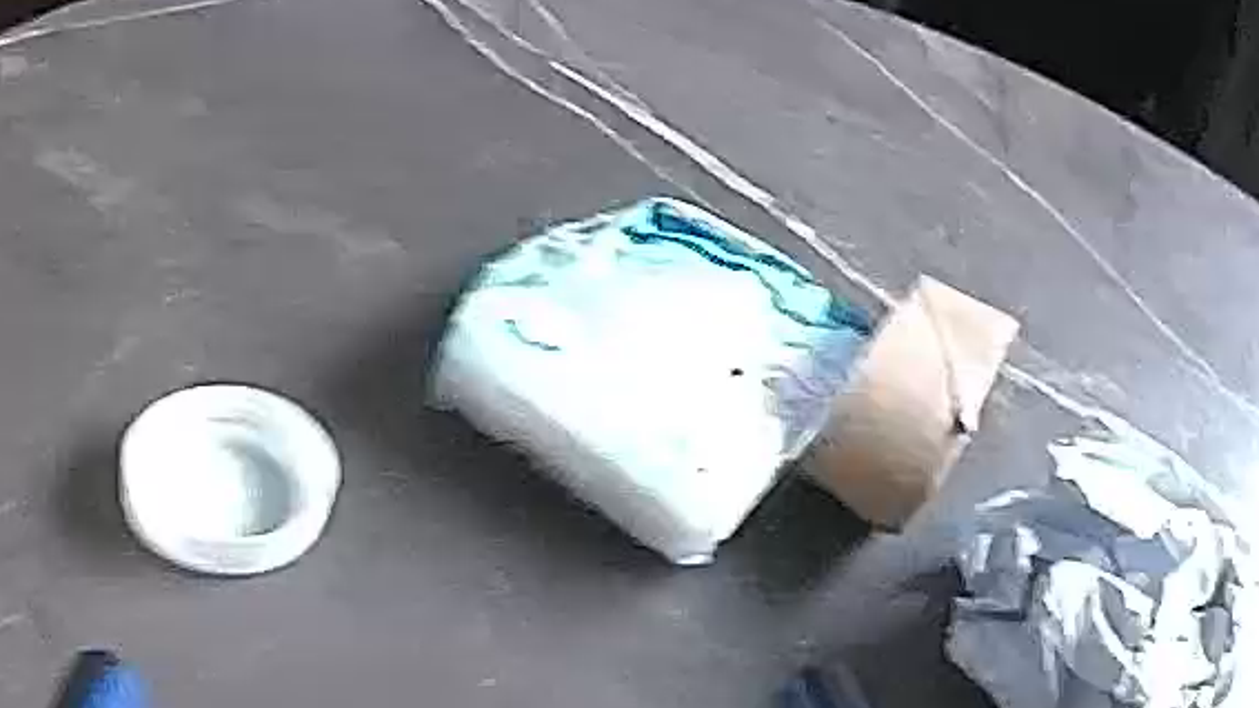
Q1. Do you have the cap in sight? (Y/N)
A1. Y

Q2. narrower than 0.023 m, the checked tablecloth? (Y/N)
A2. not in frame

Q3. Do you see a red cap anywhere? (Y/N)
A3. N

